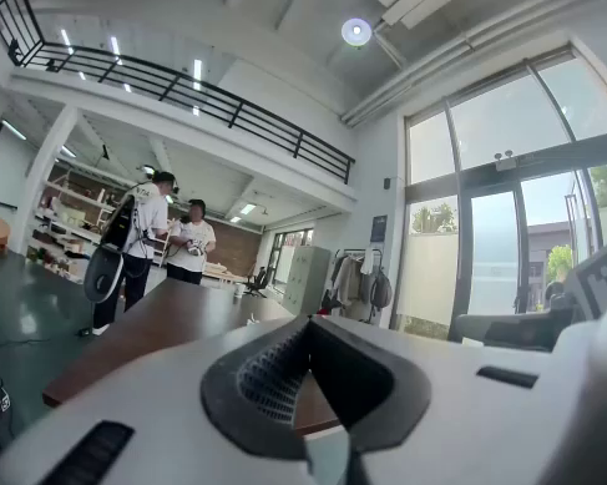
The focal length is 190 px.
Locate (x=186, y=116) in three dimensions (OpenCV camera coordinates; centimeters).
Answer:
(-170.5, -177.2, 208.9)

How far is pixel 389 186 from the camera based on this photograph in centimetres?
288.7

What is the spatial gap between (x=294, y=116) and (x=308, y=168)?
1306 mm

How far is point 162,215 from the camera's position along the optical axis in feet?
4.723

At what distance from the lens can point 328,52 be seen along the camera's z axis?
293.5cm

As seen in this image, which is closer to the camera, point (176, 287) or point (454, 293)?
point (176, 287)

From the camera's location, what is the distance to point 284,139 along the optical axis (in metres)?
3.045

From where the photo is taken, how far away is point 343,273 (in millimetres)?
2730

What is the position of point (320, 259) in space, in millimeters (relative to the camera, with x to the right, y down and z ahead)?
(345, 350, 3730)

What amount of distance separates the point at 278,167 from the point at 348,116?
2386 millimetres

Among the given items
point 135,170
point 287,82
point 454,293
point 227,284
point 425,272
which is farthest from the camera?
point 227,284

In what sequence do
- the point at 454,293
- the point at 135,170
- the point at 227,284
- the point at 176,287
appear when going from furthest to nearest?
1. the point at 227,284
2. the point at 135,170
3. the point at 454,293
4. the point at 176,287

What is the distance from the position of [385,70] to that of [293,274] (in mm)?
4997

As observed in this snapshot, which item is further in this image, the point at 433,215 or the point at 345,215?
the point at 345,215

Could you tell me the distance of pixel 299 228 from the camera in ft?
18.008

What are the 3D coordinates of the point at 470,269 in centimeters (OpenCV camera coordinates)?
(202.4, 38.5, 185.8)

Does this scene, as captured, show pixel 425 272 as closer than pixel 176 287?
No

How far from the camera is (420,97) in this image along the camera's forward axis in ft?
8.424

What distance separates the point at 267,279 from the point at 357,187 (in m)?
3.878

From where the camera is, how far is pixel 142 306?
56.4 centimetres

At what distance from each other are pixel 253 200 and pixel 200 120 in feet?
8.469

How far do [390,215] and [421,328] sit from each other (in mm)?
1726

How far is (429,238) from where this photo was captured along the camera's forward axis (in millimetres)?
2480
